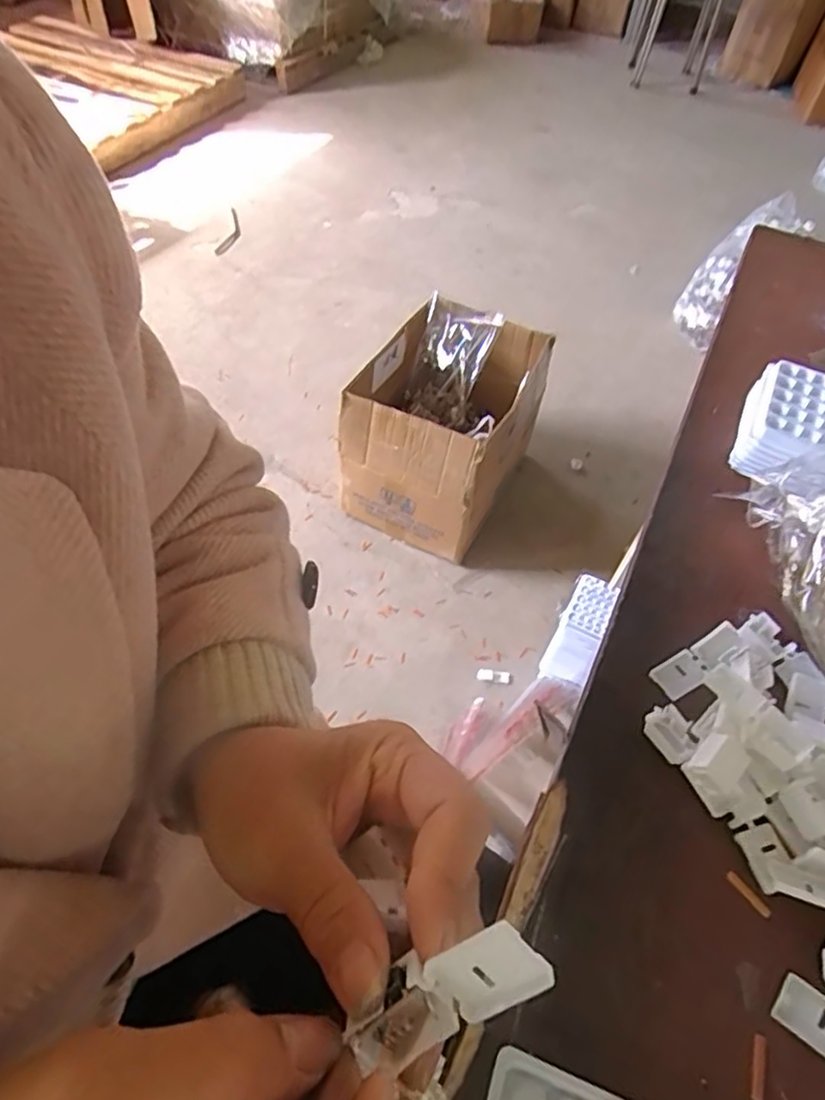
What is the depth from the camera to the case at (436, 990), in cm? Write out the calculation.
Edges: (348, 1047), (526, 943)
Actual span across the view ≈ 5.2 cm
Span in pixels = √((526 − 348)² + (1047 − 943)²) = 206 px
Focal length ≈ 640 px
Distance from the camera = focal length × actual span ÷ span in pixels = 640 × 5.2 ÷ 206 = 16.2 cm
